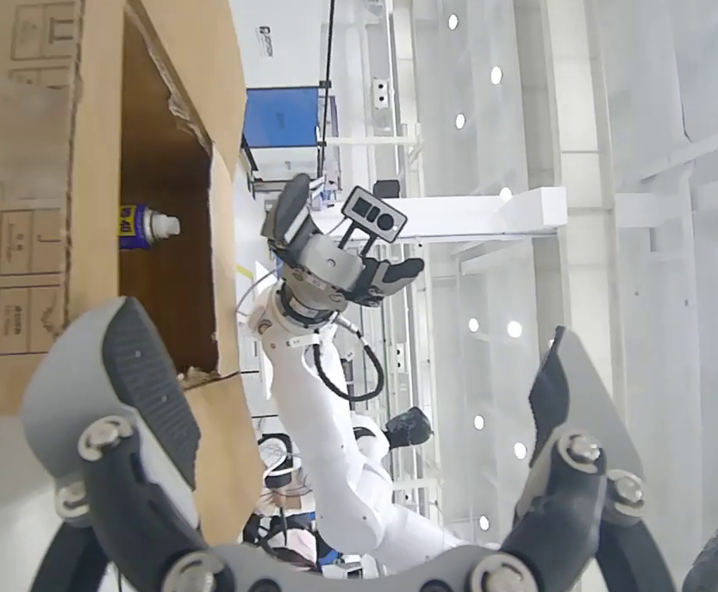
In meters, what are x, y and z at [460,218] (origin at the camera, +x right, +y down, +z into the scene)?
(1.084, -0.826, 4.437)

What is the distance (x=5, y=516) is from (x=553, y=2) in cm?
587.0

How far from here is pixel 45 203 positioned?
187 millimetres

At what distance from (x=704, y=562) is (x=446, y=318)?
5978 mm

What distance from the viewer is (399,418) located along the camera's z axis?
2244 millimetres

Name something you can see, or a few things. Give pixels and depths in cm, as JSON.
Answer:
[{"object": "spray can", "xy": [143, 224], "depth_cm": 38.4}]

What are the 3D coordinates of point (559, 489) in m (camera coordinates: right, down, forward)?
(0.035, 0.034, 0.070)

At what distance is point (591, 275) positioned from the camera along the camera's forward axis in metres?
4.477

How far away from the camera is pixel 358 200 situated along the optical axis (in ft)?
1.423

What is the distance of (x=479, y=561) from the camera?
61 millimetres

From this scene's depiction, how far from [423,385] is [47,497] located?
6.283 metres

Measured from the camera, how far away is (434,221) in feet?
14.531

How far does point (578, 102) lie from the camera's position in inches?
176.11

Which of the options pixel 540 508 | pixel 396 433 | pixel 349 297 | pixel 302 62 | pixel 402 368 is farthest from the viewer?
pixel 402 368

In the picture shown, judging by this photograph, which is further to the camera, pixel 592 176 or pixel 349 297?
pixel 592 176

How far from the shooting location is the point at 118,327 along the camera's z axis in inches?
3.53

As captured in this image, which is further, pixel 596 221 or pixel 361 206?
pixel 596 221

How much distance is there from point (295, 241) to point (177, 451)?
0.920ft
